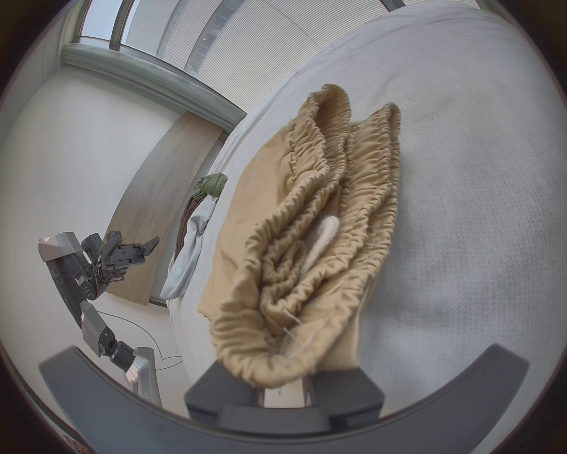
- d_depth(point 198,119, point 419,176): 1.002 m
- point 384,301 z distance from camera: 0.070 m
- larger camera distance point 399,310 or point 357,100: point 357,100
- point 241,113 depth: 1.079 m
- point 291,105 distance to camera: 0.316 m
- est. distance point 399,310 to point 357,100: 0.216 m
